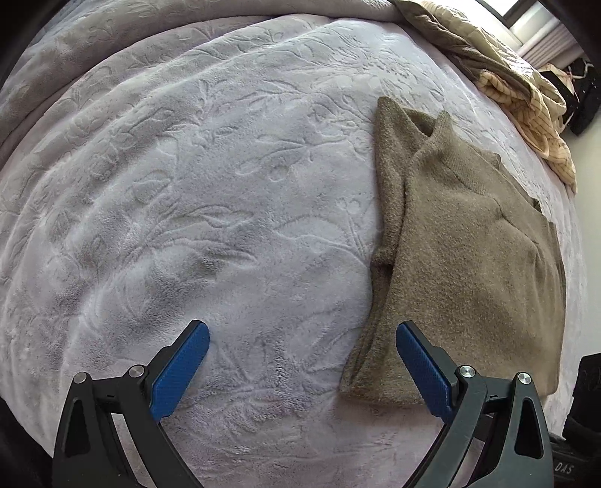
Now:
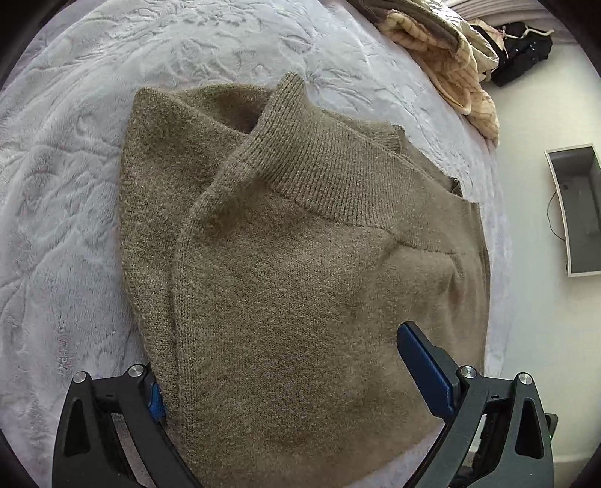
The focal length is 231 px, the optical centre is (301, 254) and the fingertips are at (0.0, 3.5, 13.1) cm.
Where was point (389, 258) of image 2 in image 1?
[498, 221]
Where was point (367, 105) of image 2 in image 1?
[478, 140]
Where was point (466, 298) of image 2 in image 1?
[547, 286]
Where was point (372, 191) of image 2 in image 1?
[486, 182]
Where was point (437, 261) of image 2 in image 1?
[527, 240]
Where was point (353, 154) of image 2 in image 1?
[475, 161]
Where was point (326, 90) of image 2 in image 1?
[455, 126]
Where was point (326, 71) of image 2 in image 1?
[454, 115]
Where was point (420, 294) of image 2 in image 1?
[519, 249]
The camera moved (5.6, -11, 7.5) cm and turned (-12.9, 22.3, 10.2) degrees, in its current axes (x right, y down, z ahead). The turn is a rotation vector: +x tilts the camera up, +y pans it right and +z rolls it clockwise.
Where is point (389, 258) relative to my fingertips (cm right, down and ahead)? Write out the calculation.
In image 1: (498, 221)
Lens distortion: too large to triangulate
Estimated depth ≈ 14.4 cm
Right of the camera ≈ 5.8 cm
Down from the camera ≈ 0.3 cm
From the fingertips = (right, down, depth) - fingertips = (5.8, 0.3, 14.4) - (0.0, 3.5, 13.1) = (5.8, -3.2, 1.3) cm
Would closing now pinch that exact spot? no
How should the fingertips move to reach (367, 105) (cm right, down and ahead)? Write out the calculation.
In image 1: (478, 140)
Lens distortion: too large to triangulate
Estimated depth ≈ 16.5 cm
Right of the camera ≈ 5.8 cm
Down from the camera ≈ -13.0 cm
From the fingertips = (right, down, depth) - fingertips = (5.8, -13.0, 16.5) - (0.0, 3.5, 13.1) = (5.8, -16.5, 3.4) cm
Would closing now pinch that exact spot? no
